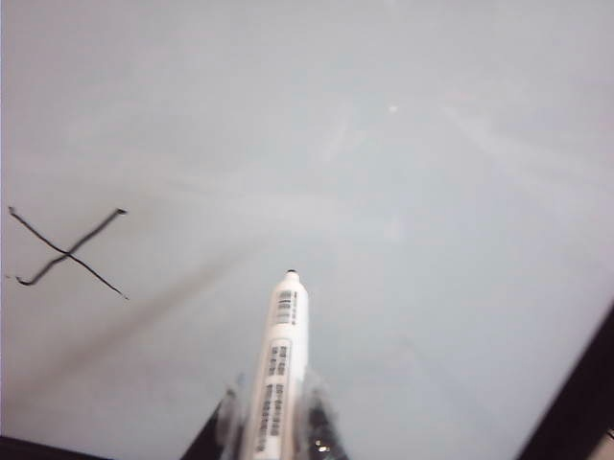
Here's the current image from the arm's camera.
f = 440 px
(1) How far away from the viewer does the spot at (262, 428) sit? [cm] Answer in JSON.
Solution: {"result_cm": 8.3}
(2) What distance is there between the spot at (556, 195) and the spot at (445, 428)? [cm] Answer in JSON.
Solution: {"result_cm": 18.6}
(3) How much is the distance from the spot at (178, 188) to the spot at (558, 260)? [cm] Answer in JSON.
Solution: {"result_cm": 22.1}
